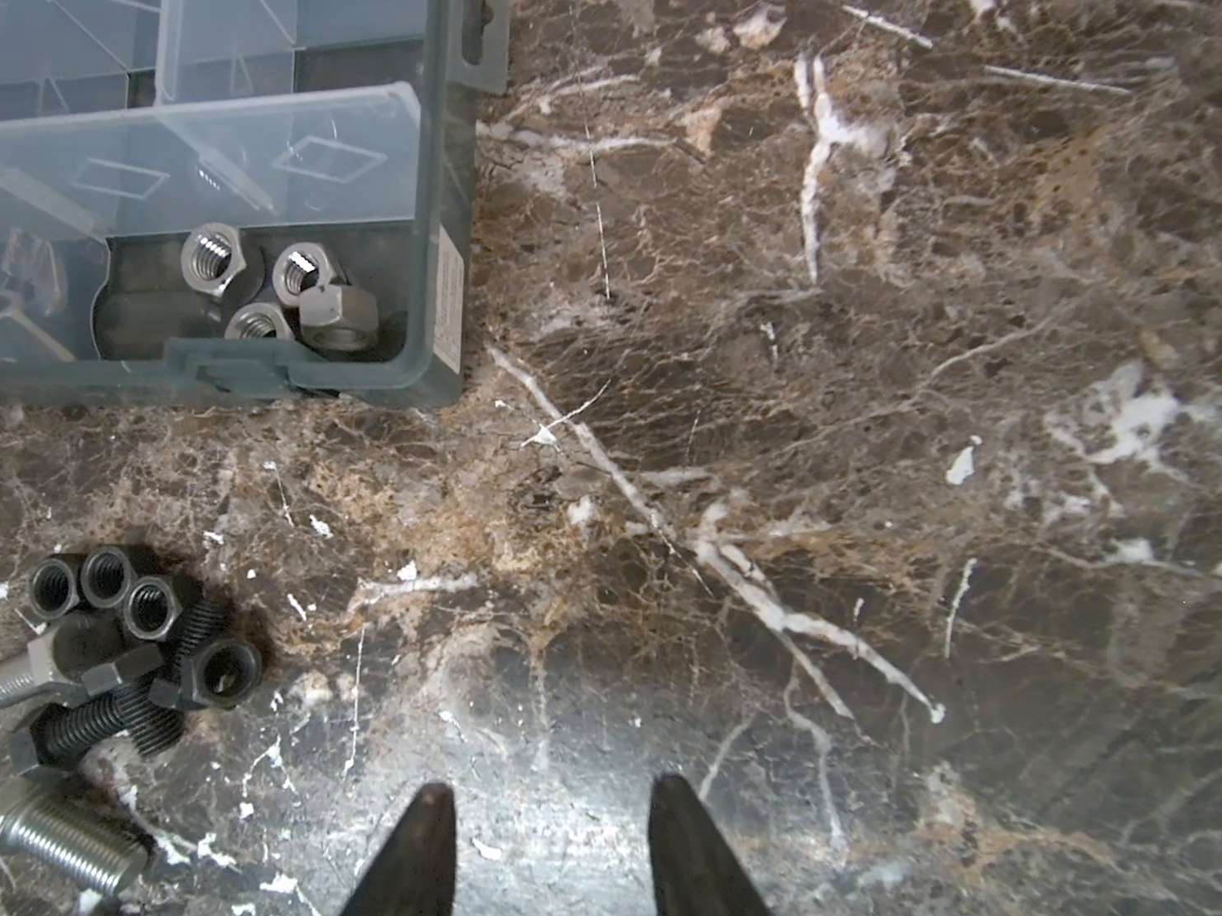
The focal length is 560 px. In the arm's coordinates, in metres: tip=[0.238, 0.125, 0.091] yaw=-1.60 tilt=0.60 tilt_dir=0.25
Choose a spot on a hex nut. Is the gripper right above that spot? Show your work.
Hex nut: at (336, 307)
Spot straight below the gripper: (600, 693)
Error right in the image ≈ -0.076 m
Error up in the image ≈ 0.111 m
Image right, in the arm's axes = (cos(yaw), sin(yaw)) = (cos(-1.60), sin(-1.60)) = (-0.029, -1.000)
Image up, in the arm's axes = (-sin(yaw), cos(yaw)) = (1.000, -0.029)
Move = error right * image right + error up * image up = -0.076 * (-0.029, -1.000) + 0.111 * (1.000, -0.029) = (0.113, 0.073) m
New position = tip + move = (0.238, 0.125) + (0.113, 0.073) = (0.351, 0.198) m
Length of the move = sqrt(0.113^2 + 0.073^2) = 0.135 m
Lined up (within 0.02 m)? 0.135 >= 0.02, so no
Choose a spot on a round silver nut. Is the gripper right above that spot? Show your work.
Round silver nut: at (259, 318)
Spot straight below the gripper: (600, 693)
Error right in the image ≈ -0.113 m
Error up in the image ≈ 0.116 m
Image right, in the arm's axes = (cos(yaw), sin(yaw)) = (cos(-1.60), sin(-1.60)) = (-0.029, -1.000)
Image up, in the arm's axes = (-sin(yaw), cos(yaw)) = (1.000, -0.029)
Move = error right * image right + error up * image up = -0.113 * (-0.029, -1.000) + 0.116 * (1.000, -0.029) = (0.119, 0.110) m
New position = tip + move = (0.238, 0.125) + (0.119, 0.110) = (0.357, 0.235) m
Length of the move = sqrt(0.119^2 + 0.110^2) = 0.162 m
Lined up (within 0.02 m)? 0.162 >= 0.02, so no
